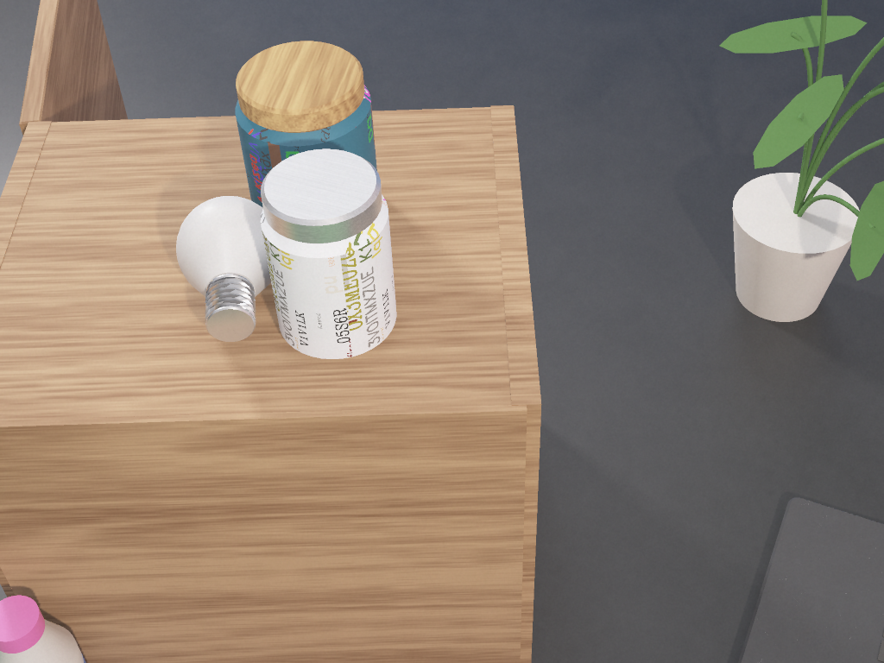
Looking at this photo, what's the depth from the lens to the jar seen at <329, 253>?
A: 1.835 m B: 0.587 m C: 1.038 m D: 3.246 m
B
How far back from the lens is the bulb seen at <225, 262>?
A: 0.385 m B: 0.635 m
B
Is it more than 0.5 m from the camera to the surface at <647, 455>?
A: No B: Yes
B
